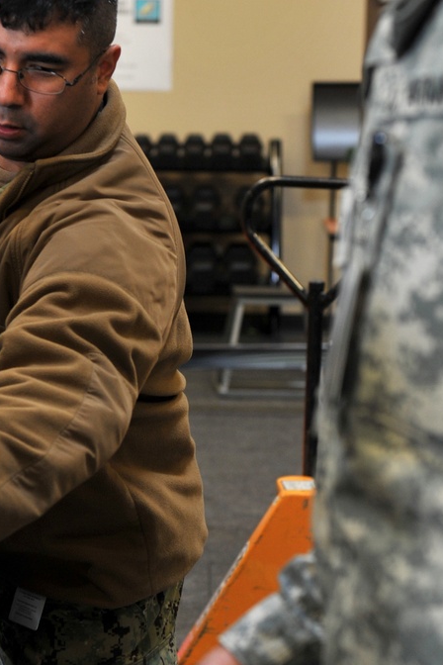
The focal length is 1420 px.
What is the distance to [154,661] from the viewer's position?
1.90 metres

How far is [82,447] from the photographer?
4.64ft

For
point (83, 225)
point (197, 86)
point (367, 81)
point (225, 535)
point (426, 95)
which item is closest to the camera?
point (426, 95)

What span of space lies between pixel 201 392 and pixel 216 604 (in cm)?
472

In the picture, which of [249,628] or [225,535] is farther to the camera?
[225,535]

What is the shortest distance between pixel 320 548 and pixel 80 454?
58 centimetres

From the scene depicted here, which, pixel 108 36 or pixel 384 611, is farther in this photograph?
pixel 108 36

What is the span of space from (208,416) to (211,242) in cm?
236

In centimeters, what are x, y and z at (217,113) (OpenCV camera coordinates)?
(-3, -146, 945)

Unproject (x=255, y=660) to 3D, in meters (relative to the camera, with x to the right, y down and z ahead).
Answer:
(0.02, 0.23, 0.98)

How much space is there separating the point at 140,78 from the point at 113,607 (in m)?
7.81

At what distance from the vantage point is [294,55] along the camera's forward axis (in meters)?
9.41

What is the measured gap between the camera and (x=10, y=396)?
1391 mm

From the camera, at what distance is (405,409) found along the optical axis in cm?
77

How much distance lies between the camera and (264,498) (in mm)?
5316

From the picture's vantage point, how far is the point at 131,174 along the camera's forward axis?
69.8 inches

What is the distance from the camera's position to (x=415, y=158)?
751 millimetres

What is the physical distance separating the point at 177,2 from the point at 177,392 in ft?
25.5

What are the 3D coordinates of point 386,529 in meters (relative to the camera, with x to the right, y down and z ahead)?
(0.09, 0.11, 0.79)

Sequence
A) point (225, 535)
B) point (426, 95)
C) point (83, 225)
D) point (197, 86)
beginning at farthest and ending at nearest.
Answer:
1. point (197, 86)
2. point (225, 535)
3. point (83, 225)
4. point (426, 95)

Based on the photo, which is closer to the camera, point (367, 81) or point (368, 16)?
point (367, 81)

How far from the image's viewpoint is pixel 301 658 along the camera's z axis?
98 cm

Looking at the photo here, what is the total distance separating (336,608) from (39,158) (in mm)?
1070
